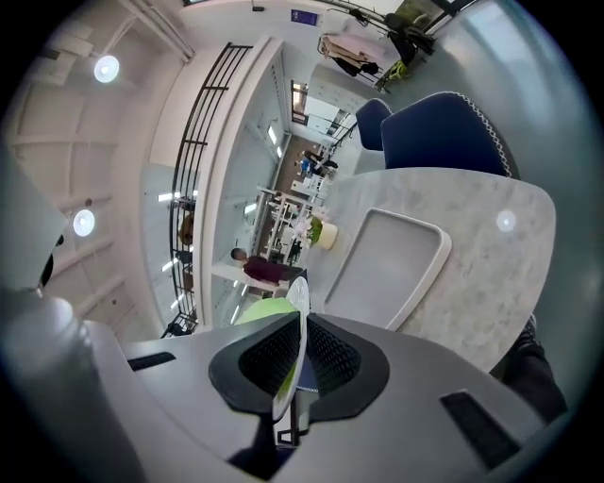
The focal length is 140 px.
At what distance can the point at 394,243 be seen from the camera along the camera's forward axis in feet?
1.026

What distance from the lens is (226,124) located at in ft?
6.701

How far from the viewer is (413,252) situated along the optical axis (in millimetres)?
248

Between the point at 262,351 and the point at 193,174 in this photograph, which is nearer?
the point at 262,351

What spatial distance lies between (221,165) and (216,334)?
3.160m

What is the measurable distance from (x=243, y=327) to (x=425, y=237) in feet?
1.039

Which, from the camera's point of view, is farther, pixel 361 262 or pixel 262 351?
pixel 361 262

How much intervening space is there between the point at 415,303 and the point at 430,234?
12.9 cm

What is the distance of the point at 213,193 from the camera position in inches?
98.71

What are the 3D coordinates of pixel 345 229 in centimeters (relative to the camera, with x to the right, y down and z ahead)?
(20.4, -7.7, 67.1)

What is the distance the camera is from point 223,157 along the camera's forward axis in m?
2.271

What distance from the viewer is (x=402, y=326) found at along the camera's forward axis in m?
0.212

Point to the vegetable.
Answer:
(269, 310)

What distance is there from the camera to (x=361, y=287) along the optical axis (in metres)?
0.393

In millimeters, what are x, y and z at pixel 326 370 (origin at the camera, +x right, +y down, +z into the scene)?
(15, 81, 75)

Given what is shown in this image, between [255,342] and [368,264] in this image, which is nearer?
[255,342]

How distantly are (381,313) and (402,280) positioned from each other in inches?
3.48

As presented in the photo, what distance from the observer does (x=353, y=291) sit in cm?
42.6
